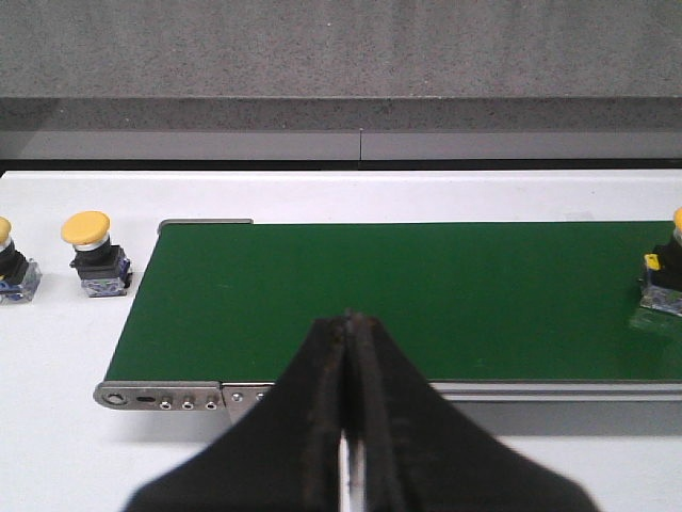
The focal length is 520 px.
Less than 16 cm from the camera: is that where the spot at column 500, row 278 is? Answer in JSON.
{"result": false}

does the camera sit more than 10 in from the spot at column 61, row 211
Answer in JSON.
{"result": true}

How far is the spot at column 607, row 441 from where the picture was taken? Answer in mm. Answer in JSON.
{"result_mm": 372}

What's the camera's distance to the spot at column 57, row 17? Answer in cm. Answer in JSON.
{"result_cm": 69.8}

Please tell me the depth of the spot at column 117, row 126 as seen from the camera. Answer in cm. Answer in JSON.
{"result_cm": 57.0}

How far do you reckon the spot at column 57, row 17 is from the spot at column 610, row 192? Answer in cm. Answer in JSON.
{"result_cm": 72.3}

